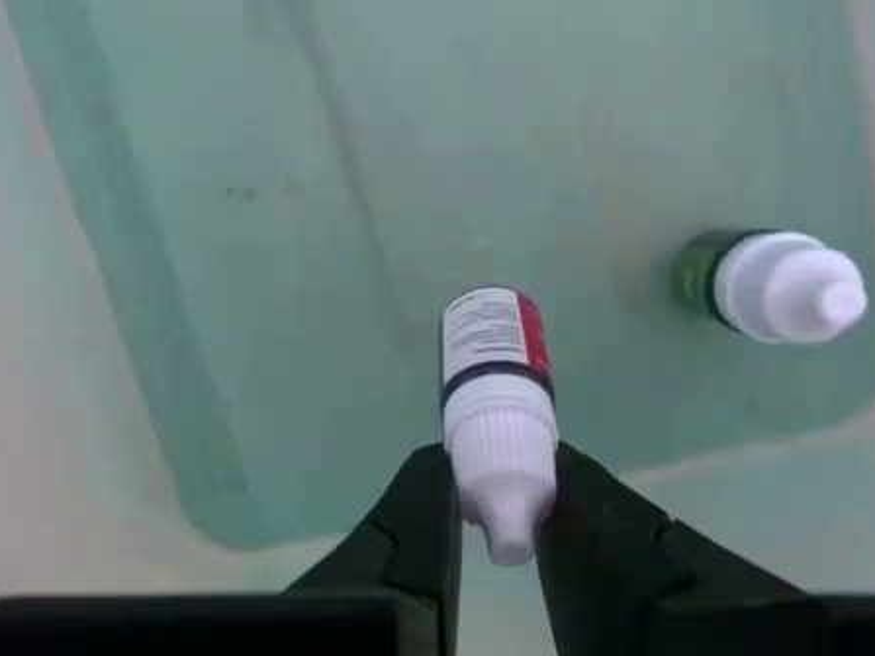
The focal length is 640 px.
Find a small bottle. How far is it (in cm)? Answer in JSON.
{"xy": [502, 437], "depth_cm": 8.8}
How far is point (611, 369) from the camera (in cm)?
13.3
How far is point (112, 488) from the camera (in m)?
0.149
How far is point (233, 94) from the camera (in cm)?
13.2
